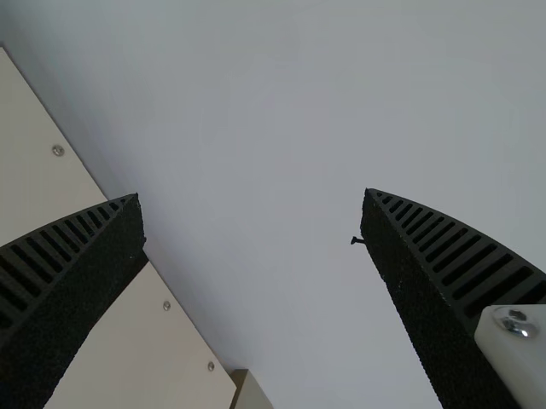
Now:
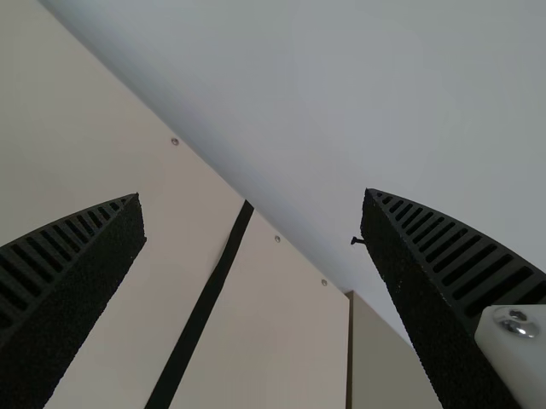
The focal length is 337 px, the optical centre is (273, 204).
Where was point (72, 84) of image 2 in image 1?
out of view
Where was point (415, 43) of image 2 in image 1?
[401, 144]
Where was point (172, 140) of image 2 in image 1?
[55, 148]
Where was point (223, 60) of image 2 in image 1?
[154, 67]
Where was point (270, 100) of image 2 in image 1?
[204, 141]
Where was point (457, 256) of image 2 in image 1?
on the gripper
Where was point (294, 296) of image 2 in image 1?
[159, 391]
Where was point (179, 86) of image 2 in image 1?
[88, 78]
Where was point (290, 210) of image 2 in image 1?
[196, 270]
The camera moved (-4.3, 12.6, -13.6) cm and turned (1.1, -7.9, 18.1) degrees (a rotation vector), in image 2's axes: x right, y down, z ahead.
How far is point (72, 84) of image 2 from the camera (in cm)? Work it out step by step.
Match in image 1: out of view, so can't triangulate
Depth ≈ 46.9 cm
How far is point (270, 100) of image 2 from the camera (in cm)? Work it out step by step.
Match in image 1: (204, 141)
Lens distortion: small
Corrected for the turn = (204, 141) rotated by (-1.1, 7.9, -18.1) degrees = (236, 166)
Parallax in y = 166 - 100 = 66 px
Pixels from centre = 166 - 204 = -38 px
Depth = (focal length · move down - pixels from centre · move ahead) / parallax = (337 · 12.6 - (-38) · (-13.6)) / 66 = (4246.2 - 516.8) / 66 = 3729.4 / 66 = 56.5 cm
